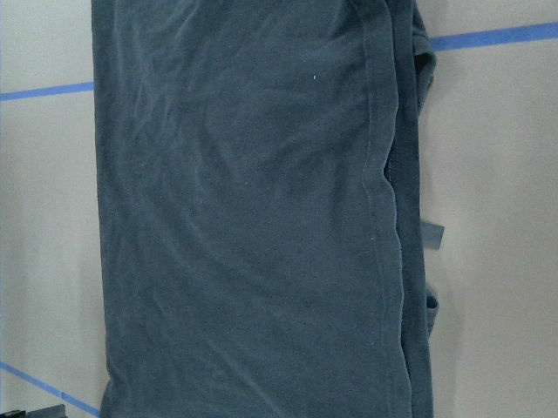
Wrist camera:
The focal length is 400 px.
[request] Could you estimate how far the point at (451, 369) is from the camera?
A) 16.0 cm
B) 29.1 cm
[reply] B) 29.1 cm
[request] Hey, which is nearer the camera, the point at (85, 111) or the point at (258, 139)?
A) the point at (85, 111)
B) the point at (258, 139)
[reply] B) the point at (258, 139)
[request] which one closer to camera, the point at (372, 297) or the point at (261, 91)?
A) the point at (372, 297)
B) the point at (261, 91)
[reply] A) the point at (372, 297)
